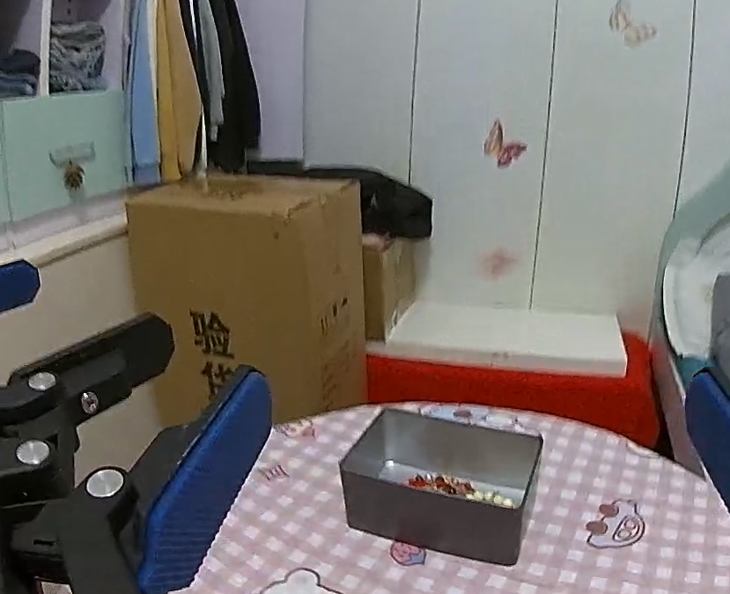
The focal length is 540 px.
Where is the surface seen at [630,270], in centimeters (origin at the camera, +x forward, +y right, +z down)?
(145.7, 76.6, -6.6)

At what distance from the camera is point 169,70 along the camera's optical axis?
3.898 feet

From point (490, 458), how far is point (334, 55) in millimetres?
1393

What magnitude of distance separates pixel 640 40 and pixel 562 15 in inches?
9.07

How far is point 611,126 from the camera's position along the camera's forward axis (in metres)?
1.33

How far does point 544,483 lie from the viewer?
0.46 metres

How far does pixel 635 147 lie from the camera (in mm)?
1329

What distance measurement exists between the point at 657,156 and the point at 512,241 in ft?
1.61

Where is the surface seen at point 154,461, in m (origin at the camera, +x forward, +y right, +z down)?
(0.091, -0.039, 0.030)

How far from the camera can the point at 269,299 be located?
3.398 ft

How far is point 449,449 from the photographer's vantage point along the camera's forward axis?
468 millimetres

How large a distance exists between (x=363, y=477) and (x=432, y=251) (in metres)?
1.29

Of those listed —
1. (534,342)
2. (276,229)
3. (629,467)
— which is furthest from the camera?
(534,342)

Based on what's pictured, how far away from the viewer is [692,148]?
4.162 feet

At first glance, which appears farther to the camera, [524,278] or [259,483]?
[524,278]

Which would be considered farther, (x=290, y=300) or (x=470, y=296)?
(x=470, y=296)

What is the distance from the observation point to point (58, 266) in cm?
97.9

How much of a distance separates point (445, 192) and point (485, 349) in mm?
487

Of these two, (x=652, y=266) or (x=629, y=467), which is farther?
(x=652, y=266)

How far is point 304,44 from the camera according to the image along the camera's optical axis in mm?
1548

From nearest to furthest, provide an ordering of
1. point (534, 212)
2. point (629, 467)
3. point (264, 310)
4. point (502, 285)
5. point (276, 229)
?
point (629, 467) < point (276, 229) < point (264, 310) < point (534, 212) < point (502, 285)

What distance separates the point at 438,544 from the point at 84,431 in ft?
3.19

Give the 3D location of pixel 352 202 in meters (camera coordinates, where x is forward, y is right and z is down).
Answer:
(1.214, -0.029, -0.210)
